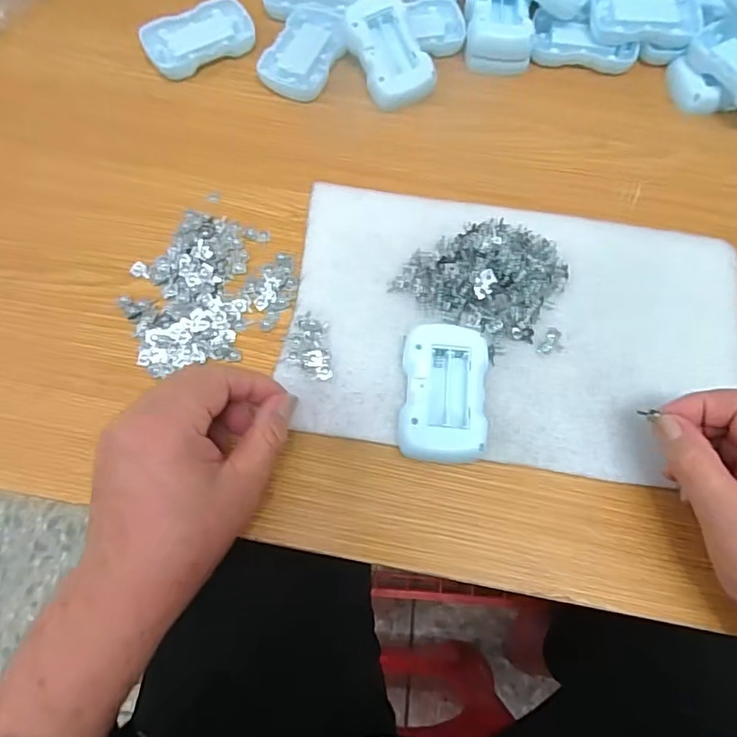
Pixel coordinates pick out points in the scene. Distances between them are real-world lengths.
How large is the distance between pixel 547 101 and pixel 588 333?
0.694 feet

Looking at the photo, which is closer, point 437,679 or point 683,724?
point 683,724

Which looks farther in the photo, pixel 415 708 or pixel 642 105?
pixel 415 708

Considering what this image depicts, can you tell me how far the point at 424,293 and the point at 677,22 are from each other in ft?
1.107

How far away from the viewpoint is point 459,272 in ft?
1.162

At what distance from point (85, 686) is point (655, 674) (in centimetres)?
49.7

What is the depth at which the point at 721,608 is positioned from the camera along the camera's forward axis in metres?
0.301

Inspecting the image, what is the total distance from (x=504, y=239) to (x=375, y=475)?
18.3cm

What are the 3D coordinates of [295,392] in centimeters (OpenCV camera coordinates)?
(-4.6, 1.5, 33.2)

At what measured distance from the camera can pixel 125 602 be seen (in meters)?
0.231

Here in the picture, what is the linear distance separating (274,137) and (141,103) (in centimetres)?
11.4

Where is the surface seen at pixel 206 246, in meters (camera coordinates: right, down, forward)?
(-0.116, -0.087, 0.377)

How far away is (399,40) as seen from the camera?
0.423 meters

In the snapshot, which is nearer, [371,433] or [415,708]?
[371,433]

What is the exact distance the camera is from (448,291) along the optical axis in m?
0.351

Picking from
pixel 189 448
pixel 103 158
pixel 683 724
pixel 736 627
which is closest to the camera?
pixel 189 448

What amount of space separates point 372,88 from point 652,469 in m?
0.345

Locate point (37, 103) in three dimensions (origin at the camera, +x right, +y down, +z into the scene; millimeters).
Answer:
(-267, -214, 429)

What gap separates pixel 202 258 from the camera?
1.222 ft

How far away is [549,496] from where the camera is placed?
32.2cm

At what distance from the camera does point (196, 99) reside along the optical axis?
43.3 centimetres

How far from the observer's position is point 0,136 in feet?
1.368

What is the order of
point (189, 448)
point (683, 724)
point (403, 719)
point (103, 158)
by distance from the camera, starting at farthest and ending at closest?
point (403, 719) > point (683, 724) > point (103, 158) > point (189, 448)
